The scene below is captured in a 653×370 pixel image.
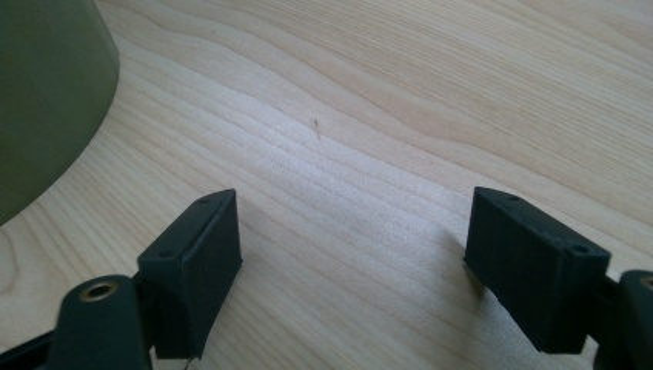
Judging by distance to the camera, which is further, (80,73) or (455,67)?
(455,67)

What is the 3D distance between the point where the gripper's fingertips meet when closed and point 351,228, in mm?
9

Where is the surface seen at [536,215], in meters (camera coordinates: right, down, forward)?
(0.045, 0.007, 0.072)

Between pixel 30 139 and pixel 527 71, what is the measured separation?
188 millimetres

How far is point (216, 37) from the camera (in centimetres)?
15.6

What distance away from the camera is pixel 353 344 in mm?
92

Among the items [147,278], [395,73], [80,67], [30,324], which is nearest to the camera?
[147,278]

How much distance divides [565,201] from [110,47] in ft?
0.589

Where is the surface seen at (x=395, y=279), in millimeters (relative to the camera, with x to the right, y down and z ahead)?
(21, 28, 100)

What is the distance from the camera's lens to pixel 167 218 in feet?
0.362

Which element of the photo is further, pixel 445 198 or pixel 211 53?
pixel 211 53

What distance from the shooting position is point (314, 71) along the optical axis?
145 mm

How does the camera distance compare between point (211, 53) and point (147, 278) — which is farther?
point (211, 53)

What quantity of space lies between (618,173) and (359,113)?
95 millimetres

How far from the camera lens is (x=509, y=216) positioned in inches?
2.83

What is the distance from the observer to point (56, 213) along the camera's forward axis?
111mm

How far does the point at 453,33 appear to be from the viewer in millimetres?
158

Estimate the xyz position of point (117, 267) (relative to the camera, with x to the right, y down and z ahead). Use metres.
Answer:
(-0.064, 0.025, 0.102)

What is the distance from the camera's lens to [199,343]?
2.54 inches

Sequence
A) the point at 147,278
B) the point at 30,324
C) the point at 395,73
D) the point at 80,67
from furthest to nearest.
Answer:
the point at 395,73 > the point at 80,67 > the point at 30,324 > the point at 147,278

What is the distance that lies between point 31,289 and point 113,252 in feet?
0.077

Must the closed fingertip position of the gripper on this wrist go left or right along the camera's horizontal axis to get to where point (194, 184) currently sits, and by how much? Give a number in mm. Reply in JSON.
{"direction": "left", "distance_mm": 55}

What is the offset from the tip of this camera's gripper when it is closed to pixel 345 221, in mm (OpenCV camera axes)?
(-2, 5, -3)

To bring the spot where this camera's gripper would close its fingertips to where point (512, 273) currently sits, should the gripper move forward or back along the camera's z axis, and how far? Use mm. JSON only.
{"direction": "back", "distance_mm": 41}

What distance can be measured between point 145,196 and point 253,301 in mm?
53

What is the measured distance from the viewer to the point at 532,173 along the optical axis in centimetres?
11.9

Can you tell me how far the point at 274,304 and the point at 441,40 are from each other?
0.444 ft
